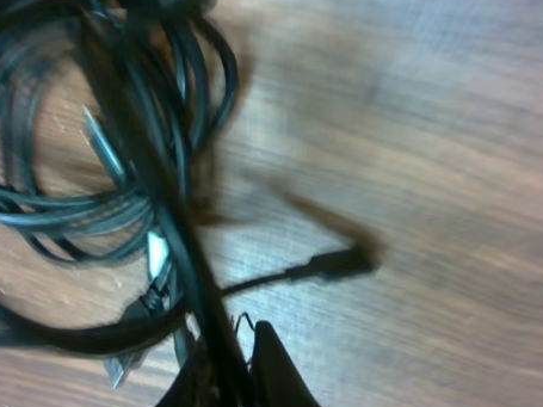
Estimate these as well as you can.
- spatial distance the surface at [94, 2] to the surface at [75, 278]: 4.9 inches
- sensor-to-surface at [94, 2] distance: 5.5 inches
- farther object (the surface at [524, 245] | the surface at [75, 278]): the surface at [75, 278]
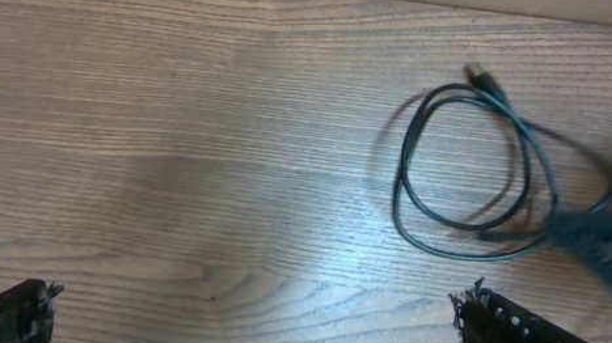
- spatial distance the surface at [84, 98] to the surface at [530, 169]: 15.3 inches
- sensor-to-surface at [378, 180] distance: 14.5 inches
